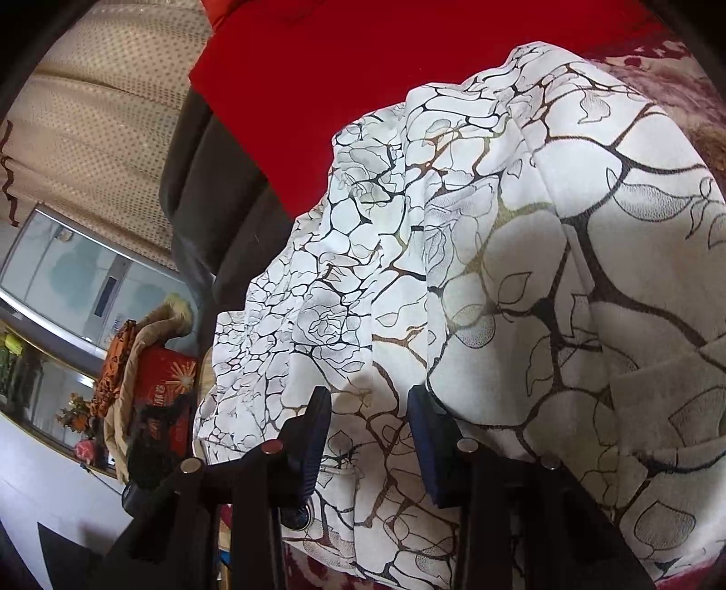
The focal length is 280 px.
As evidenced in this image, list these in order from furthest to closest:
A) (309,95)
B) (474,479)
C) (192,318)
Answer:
(192,318) → (309,95) → (474,479)

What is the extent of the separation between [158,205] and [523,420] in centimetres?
115.2

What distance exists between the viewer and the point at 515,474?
65 mm

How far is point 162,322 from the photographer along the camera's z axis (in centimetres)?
65.2

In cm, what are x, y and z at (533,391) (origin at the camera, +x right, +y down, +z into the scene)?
(5.6, 2.4, 8.0)

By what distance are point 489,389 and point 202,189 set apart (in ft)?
2.005

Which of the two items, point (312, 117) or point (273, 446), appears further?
point (312, 117)

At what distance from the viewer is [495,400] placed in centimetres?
9.1

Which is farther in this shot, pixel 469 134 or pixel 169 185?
pixel 169 185

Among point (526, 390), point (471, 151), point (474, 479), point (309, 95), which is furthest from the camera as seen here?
point (309, 95)

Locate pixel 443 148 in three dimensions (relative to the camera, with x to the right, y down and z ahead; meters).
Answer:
(0.042, -0.094, 0.128)

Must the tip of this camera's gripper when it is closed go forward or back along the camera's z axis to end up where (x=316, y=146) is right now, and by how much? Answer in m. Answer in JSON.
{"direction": "forward", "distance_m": 0.169}

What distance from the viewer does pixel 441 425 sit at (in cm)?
8.9

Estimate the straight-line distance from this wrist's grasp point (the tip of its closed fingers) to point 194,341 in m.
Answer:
0.818

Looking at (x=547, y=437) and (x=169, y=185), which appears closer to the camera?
(x=547, y=437)

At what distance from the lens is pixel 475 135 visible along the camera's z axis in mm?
114

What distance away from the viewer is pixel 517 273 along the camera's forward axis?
0.086 m

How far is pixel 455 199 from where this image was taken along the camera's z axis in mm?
119

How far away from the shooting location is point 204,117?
1.126 feet

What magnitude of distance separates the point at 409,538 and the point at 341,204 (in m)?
0.216

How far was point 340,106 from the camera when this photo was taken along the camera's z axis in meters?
0.258

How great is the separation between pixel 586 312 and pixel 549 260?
2.1cm

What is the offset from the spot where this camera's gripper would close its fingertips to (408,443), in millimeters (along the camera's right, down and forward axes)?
(17, 20, -12)

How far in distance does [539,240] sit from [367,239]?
0.131 m

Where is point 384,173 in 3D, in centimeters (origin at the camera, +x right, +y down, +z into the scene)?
(1.2, -10.6, 18.4)

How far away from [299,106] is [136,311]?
1.040 meters

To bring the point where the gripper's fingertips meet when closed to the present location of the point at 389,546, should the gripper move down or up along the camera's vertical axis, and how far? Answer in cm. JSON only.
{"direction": "down", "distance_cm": 6.0}
